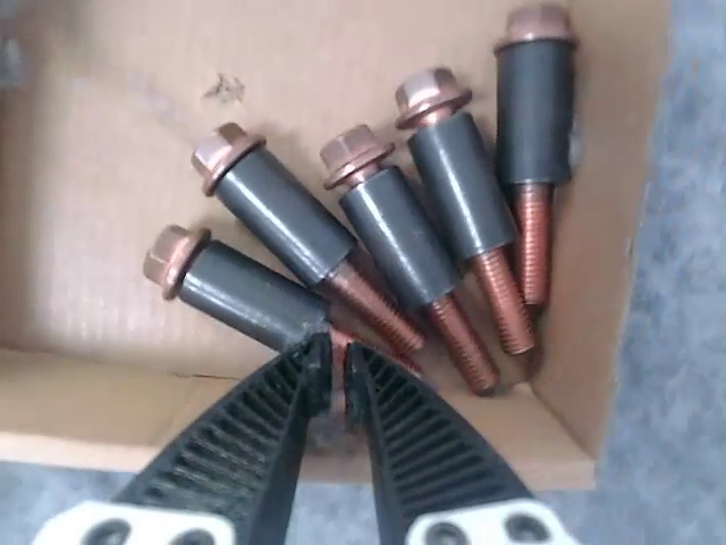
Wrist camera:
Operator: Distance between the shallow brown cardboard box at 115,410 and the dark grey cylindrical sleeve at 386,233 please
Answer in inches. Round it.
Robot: about 3 in
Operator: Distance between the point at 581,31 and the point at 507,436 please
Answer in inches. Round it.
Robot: about 4 in
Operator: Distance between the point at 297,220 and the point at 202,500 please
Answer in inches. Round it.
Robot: about 3 in
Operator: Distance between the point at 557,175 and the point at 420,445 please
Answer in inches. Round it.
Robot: about 3 in
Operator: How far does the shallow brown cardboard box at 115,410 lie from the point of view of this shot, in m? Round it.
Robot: about 0.13 m
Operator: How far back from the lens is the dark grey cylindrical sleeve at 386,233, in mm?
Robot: about 138 mm
